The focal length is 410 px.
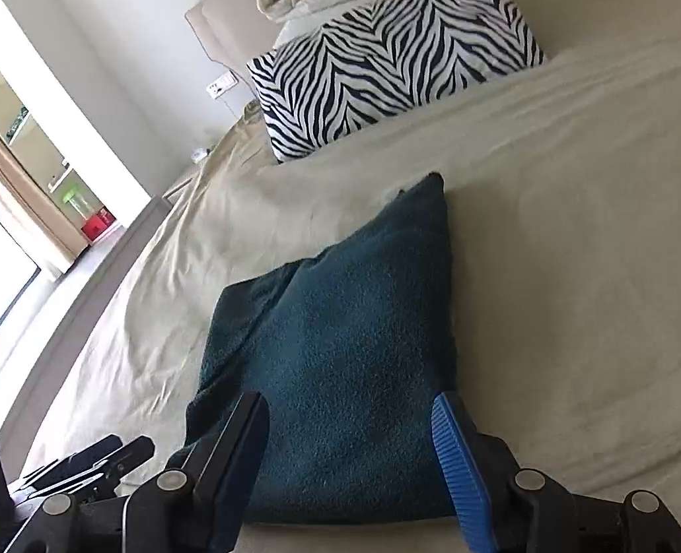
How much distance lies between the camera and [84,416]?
52.8 cm

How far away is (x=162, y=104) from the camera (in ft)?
6.22

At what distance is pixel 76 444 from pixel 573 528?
0.64 metres

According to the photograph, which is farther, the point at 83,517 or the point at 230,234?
the point at 230,234

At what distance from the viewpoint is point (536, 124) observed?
0.45 metres

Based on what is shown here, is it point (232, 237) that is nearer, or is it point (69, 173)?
point (232, 237)

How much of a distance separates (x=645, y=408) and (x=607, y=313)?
77 mm

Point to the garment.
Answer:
[341,394]

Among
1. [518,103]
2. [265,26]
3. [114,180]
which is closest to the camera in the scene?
[518,103]

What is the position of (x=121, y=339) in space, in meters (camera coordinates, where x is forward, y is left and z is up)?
(0.636, 0.384, -0.106)

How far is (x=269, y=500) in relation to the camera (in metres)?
0.25

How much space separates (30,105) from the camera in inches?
60.59

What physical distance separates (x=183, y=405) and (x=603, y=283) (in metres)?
0.42

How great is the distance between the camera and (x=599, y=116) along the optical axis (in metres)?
0.39

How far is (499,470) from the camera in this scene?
8.0cm

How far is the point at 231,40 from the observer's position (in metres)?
1.53

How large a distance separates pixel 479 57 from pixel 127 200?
6.080 feet

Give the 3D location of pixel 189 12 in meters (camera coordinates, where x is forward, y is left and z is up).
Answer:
(1.500, 0.693, 1.219)
